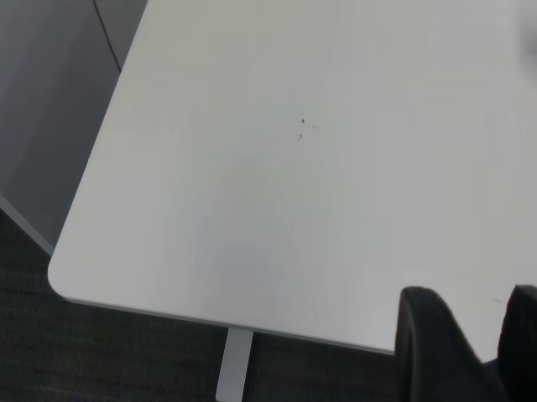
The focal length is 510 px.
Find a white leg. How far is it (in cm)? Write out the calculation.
Position in the image: (233, 368)
Opposite edges: (222, 364), (246, 368)
Size in the image = √((246 − 222)² + (368 − 364)²) = 24 px
Actual size ≈ 5.5 cm
Distance from the camera = focal length × actual size ÷ size in the image = 510 × 5.5 ÷ 24 = 116.9 cm
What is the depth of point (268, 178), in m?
0.54
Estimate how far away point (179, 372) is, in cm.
114.5
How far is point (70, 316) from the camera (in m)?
1.21
